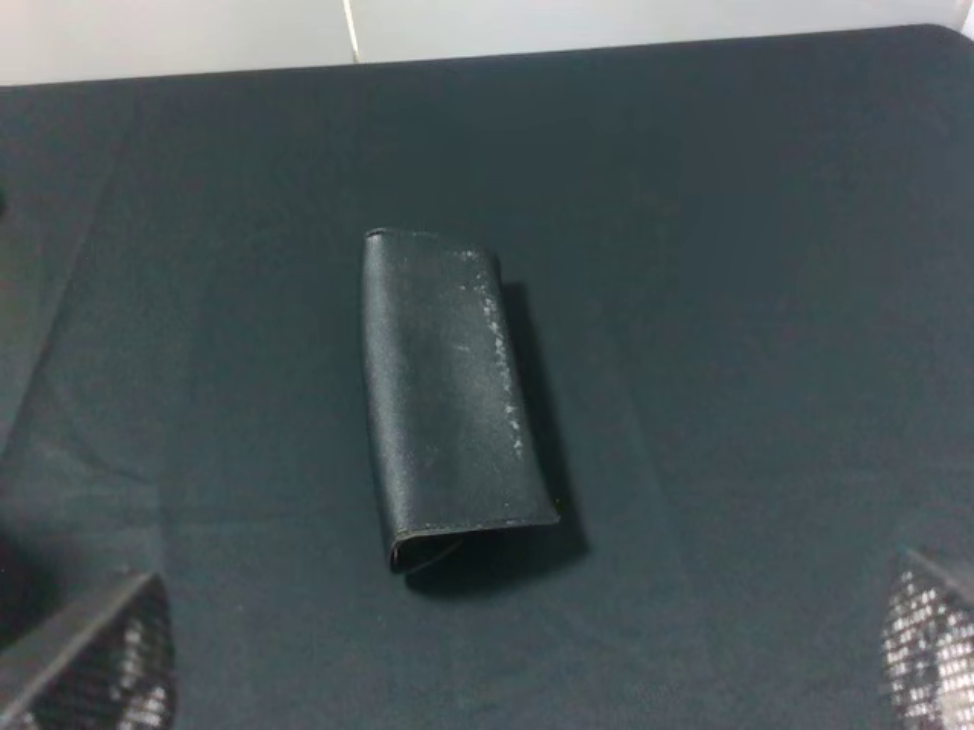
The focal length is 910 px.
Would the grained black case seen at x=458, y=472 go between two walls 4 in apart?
yep
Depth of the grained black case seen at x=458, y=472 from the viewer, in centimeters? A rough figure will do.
about 38 cm
